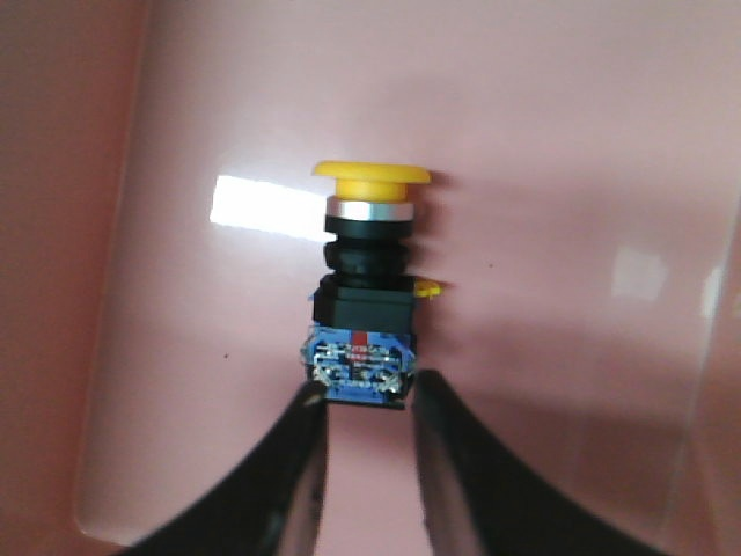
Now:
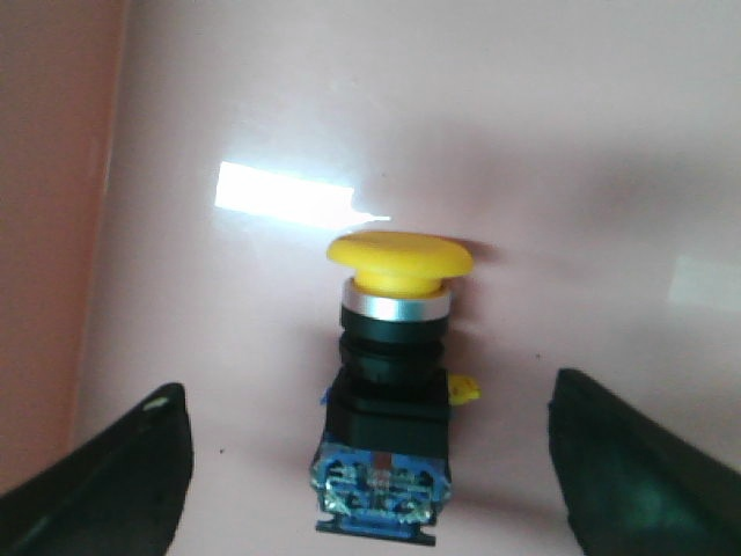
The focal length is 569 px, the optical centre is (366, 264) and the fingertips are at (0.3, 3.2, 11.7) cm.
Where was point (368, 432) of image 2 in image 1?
[347, 315]
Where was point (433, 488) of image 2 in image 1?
[402, 360]
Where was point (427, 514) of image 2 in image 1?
[397, 384]
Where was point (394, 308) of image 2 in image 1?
[367, 210]
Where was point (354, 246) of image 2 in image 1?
[333, 162]
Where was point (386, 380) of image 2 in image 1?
[361, 271]
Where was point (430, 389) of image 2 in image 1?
[398, 281]
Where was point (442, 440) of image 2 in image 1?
[408, 320]
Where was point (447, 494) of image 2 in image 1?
[413, 364]
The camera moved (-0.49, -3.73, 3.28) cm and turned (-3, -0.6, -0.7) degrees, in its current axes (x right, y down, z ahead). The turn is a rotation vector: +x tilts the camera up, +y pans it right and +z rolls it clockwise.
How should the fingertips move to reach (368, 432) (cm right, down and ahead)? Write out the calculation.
Match in image 1: (347, 315)
Lens distortion: small
Without the rotation = (347, 315) rotated by (3, 0.6, 0.7) degrees = (353, 285)
Parallax in y = 285 - 432 = -147 px
Pixels from centre = 285 - 264 = 21 px
Depth = (focal length · move down - pixels from centre · move ahead) / parallax = (569 · (-3.73) - 21 · 3.28) / (-147) = (-2122.37 - 68.88) / (-147) = -2191.25 / (-147) = 14.9 cm
Right of the camera = (x - centre x) · depth / focal length = (368 - 366) · 14.9 / 569 = 0.1 cm
Down from the camera = (y - centre y) · depth / focal length = (432 - 264) · 14.9 / 569 = 4.4 cm
From the fingertips = (right, down, depth) - fingertips = (0.1, 4.4, 14.9) - (0.3, 3.2, 11.7) = (-0.2, 1.2, 3.2) cm
Between the fingers? no
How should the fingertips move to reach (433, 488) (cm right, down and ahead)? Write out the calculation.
Match in image 1: (402, 360)
Lens distortion: small
Without the rotation = (402, 360) rotated by (3, 0.6, 0.7) degrees = (407, 330)
Parallax in y = 330 - 488 = -158 px
Pixels from centre = 330 - 264 = 66 px
Depth = (focal length · move down - pixels from centre · move ahead) / parallax = (569 · (-3.73) - 66 · 3.28) / (-158) = (-2122.37 - 216.48) / (-158) = -2338.85 / (-158) = 14.8 cm
Right of the camera = (x - centre x) · depth / focal length = (433 - 366) · 14.8 / 569 = 1.7 cm
Down from the camera = (y - centre y) · depth / focal length = (488 - 264) · 14.8 / 569 = 5.8 cm
From the fingertips = (right, down, depth) - fingertips = (1.7, 5.8, 14.8) - (0.3, 3.2, 11.7) = (1.4, 2.6, 3.1) cm
Between the fingers? no
